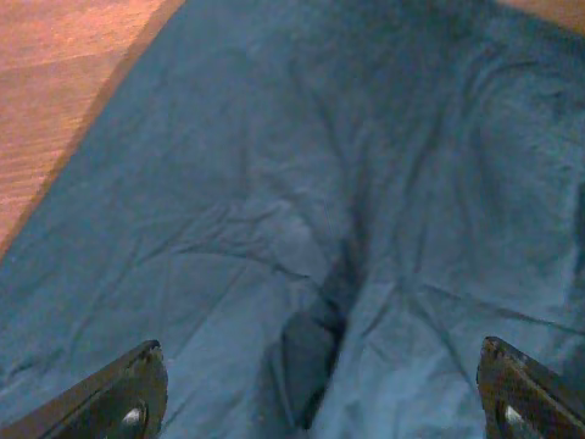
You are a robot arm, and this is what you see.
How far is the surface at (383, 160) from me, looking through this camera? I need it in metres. 0.321 metres
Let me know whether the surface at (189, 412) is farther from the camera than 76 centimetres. No
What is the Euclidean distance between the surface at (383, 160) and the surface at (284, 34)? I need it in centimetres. 13.1 centimetres
